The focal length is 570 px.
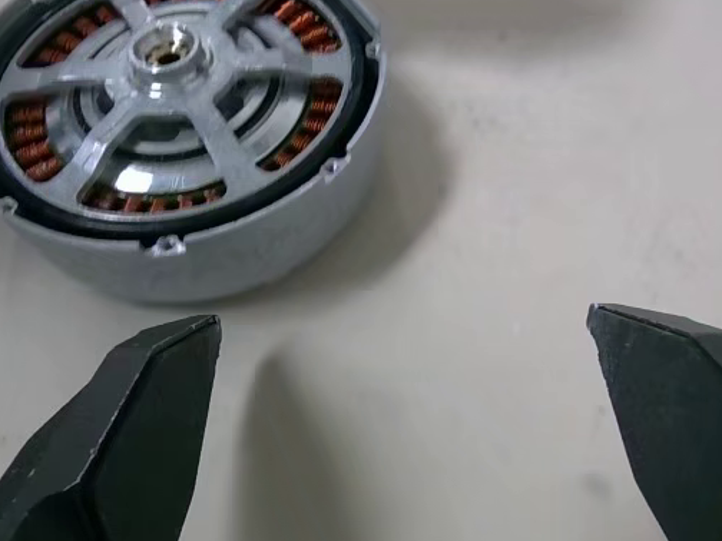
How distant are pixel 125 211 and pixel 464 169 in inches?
3.22

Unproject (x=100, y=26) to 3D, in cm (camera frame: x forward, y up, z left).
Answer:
(13.4, 5.9, 6.3)

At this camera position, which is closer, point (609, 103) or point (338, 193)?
point (338, 193)

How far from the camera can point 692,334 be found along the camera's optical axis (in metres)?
0.08

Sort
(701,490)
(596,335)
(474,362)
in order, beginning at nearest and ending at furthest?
(701,490) → (596,335) → (474,362)

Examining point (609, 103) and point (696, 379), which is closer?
point (696, 379)

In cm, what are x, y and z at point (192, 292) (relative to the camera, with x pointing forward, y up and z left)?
(11.8, -0.5, 3.5)

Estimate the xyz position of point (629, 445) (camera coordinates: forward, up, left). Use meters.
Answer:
(0.089, -0.027, -0.042)

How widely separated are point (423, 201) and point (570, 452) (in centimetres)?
6.5

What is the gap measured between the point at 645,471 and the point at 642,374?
14 mm

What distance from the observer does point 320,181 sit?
11.1 centimetres

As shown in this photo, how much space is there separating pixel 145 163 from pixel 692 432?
0.344 feet

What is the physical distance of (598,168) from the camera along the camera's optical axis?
14.5 cm

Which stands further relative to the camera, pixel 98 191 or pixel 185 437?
pixel 98 191

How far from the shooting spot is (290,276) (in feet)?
0.43

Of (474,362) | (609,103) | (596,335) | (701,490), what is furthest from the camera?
(609,103)

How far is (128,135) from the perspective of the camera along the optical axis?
11.5 cm

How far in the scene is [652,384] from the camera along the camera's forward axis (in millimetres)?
84

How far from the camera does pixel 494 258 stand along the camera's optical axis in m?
0.13

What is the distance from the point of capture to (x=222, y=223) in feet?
0.35

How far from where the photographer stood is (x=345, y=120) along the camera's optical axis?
0.390ft

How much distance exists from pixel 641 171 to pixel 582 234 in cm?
2.6

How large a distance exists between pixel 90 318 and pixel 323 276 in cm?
5.3
